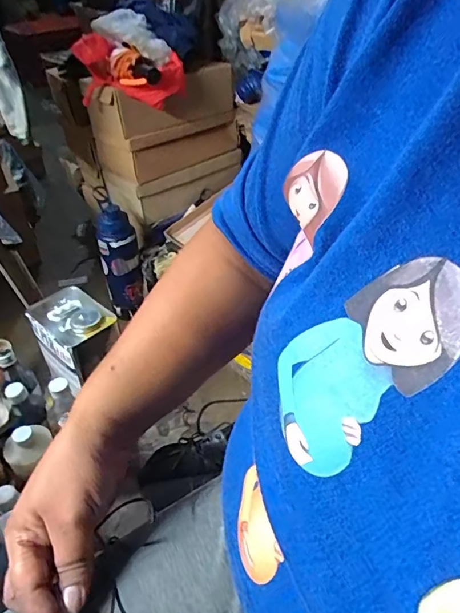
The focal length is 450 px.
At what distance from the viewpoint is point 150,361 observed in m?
0.33

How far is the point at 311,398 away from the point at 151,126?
0.96 m

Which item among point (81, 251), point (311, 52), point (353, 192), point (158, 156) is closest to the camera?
point (353, 192)

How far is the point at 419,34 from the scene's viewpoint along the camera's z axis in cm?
17.2

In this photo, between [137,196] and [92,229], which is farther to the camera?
[92,229]

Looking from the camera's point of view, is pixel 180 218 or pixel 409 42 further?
pixel 180 218

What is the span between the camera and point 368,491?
15.6cm

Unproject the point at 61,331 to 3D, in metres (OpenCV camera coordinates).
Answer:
(-0.296, 0.044, 0.800)

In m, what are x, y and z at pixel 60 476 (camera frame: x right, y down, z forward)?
(-0.109, 0.109, 0.293)

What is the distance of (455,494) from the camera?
13.5 cm

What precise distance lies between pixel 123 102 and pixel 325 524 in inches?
37.91

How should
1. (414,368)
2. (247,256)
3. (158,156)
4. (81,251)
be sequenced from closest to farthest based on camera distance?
(414,368)
(247,256)
(158,156)
(81,251)

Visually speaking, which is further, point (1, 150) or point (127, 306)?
point (1, 150)

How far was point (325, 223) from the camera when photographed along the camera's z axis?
19.8 cm

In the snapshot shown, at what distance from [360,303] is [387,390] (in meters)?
0.03

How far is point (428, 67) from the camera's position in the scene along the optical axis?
17.1 centimetres

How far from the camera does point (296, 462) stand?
17.6cm

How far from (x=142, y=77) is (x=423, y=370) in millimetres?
926

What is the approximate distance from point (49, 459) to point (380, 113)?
281 mm

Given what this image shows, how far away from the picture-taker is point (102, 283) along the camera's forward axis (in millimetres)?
1373

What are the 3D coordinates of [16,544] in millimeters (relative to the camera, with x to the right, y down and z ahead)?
(-133, 148, 283)

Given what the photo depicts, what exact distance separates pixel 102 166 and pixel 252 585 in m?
1.05

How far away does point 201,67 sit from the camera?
3.459ft
